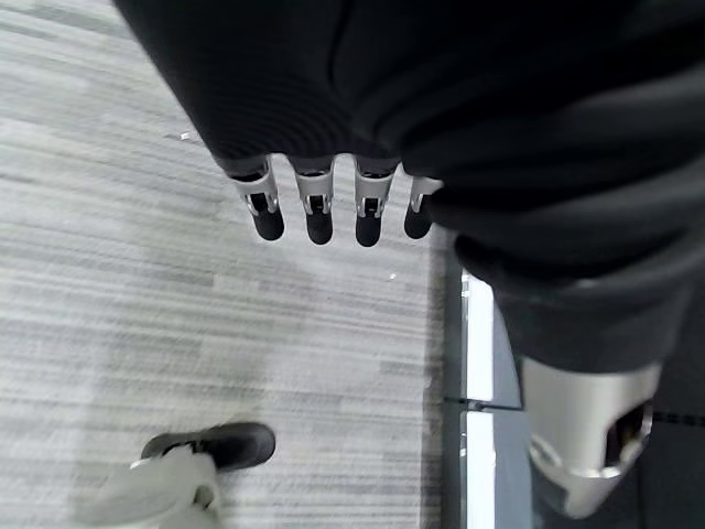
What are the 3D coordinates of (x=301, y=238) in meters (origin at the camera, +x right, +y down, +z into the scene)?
(-0.108, -0.086, 0.650)

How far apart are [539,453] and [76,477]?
0.63 m

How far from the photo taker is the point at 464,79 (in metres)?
0.05

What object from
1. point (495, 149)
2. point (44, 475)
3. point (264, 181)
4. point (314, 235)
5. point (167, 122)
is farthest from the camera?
point (167, 122)

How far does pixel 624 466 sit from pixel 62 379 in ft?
2.16

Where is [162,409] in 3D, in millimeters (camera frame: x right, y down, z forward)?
(-300, 192, 530)

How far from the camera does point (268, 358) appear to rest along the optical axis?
0.59 metres

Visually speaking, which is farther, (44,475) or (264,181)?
(44,475)

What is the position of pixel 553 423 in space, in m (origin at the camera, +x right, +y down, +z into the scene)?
(0.048, 0.034, 0.085)

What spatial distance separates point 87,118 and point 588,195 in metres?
0.79

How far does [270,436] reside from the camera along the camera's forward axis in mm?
557

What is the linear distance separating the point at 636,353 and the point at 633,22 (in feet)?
0.17

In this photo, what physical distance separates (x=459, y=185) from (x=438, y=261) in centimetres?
67.9

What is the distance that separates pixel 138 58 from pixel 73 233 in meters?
0.35

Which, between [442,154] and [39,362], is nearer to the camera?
[442,154]

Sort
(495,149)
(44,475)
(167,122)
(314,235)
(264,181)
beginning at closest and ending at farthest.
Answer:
(495,149), (264,181), (314,235), (44,475), (167,122)

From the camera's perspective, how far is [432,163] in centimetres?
6.6

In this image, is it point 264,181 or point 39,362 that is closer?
point 264,181

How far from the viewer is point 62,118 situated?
0.58m

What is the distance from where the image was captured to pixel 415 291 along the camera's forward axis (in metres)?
0.69

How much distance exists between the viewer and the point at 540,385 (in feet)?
0.25

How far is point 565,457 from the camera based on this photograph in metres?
0.09

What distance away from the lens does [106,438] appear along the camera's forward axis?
503 mm
